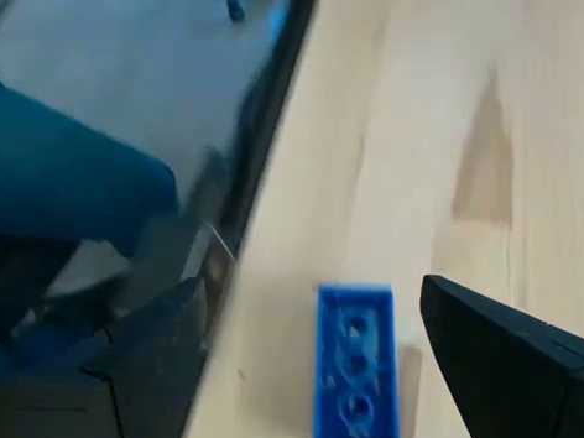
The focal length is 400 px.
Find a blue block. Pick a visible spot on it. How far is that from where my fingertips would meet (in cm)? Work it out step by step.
Where the fingertips would meet: at (319, 291), depth ≈ 10.9 cm
Blue block: at (358, 364), depth ≈ 15.8 cm
Ahead = object depth - fingertip depth = 15.8 - 10.9 = 4.9 cm
Right of the fingertips ≈ 2.0 cm
Down from the fingertips ≈ 3.7 cm
Total distance = √(ahead² + right² + down²) = √(4.9² + 2.0² + 3.7²) = 6.5 cm
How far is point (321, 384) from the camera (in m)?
0.154
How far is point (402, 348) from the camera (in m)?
0.181
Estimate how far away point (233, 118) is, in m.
0.249
